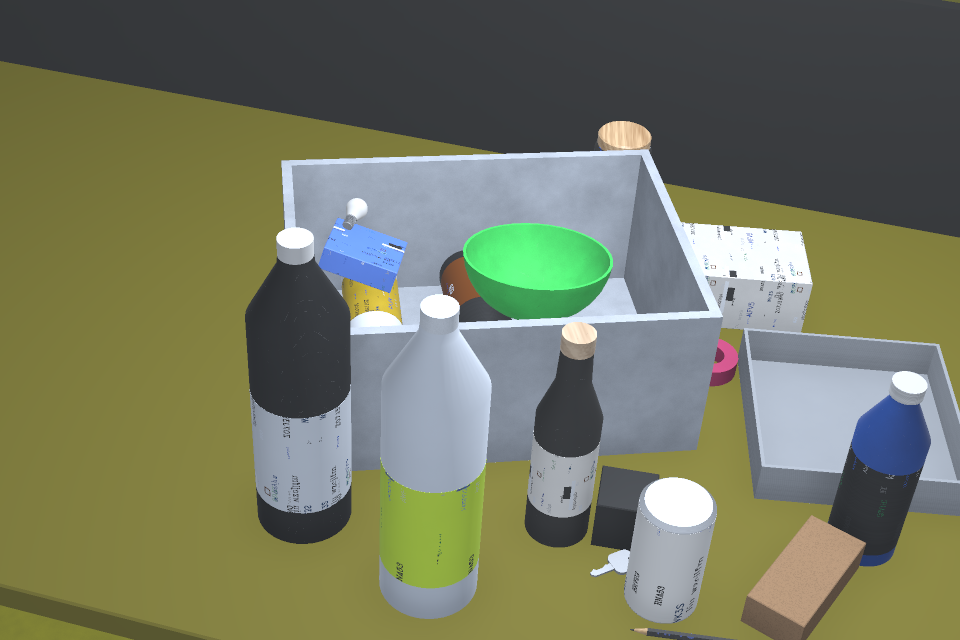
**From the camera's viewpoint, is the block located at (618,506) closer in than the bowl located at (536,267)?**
yes

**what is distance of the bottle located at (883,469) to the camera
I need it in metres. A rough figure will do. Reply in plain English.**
It's about 1.2 m away.

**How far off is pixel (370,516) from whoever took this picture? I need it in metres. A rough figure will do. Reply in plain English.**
Approximately 1.3 m.

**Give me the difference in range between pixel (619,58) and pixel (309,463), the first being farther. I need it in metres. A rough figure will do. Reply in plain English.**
Pixel (619,58) sits 0.5 m further back.

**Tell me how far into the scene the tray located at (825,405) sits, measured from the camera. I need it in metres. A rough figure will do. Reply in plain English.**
I'd estimate 1.5 m.

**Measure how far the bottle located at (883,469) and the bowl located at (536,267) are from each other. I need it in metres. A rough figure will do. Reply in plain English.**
About 0.4 m apart.

